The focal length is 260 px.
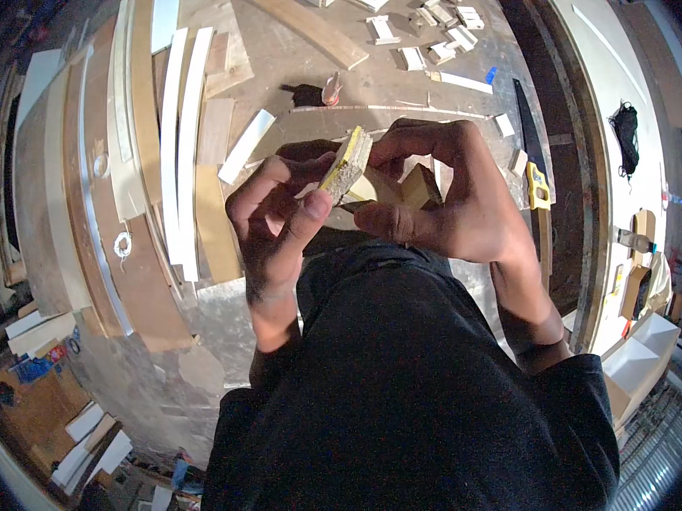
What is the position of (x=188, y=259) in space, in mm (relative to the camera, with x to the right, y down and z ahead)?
(-391, 11, 599)

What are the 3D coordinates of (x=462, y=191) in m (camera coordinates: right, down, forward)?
(0.071, -0.038, 0.139)

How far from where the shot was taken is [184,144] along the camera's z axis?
0.51 m

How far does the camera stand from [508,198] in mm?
144

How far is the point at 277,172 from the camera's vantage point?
16.5 centimetres

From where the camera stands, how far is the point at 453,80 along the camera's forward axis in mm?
534

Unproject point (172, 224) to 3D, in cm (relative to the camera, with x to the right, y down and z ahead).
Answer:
(-42.7, -7.9, 56.7)

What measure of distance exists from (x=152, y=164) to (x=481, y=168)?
71.5 cm

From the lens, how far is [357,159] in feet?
0.47

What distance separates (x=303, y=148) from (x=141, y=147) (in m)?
0.61

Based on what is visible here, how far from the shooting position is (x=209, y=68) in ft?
1.58

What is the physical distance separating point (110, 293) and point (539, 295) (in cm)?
97.5

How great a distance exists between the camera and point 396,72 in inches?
21.01

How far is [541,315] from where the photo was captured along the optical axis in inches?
8.21

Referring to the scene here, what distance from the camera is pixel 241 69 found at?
1.663 ft

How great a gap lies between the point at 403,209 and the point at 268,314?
0.539 feet
